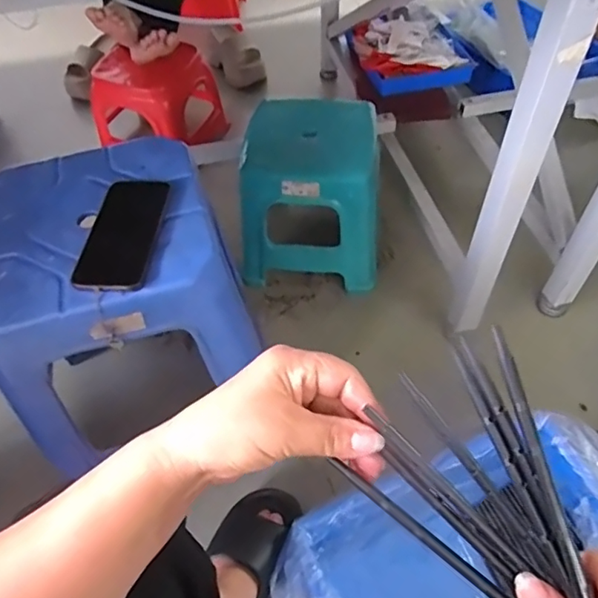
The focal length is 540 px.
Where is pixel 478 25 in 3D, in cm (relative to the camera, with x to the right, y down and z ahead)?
(48.2, -73.2, 143.4)

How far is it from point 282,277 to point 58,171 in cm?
53.6

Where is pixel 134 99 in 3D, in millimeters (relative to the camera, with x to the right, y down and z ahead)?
(-373, -453, 1214)

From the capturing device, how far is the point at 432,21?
1.368 meters

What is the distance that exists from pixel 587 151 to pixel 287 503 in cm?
107.3

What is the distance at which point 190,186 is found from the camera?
2.156 ft

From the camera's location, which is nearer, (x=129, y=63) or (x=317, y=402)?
(x=317, y=402)

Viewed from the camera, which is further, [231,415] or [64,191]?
[64,191]

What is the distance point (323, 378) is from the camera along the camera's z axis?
1.063ft

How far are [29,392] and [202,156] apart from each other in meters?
0.703

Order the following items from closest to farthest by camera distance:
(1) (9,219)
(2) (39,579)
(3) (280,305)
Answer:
(2) (39,579) < (1) (9,219) < (3) (280,305)

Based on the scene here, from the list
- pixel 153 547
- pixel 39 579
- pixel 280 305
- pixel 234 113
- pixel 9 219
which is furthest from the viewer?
pixel 234 113

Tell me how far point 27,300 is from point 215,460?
1.244 feet

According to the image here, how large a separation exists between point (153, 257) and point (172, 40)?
709 mm

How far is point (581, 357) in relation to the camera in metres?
0.989

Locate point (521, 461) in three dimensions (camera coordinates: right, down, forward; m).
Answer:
(0.119, 0.087, 0.287)

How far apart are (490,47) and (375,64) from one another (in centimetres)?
39.1

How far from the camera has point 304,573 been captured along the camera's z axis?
0.678 m

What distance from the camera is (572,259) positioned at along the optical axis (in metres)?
0.938

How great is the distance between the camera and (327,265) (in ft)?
3.401

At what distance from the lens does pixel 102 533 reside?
29.8cm

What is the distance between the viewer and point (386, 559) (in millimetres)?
792
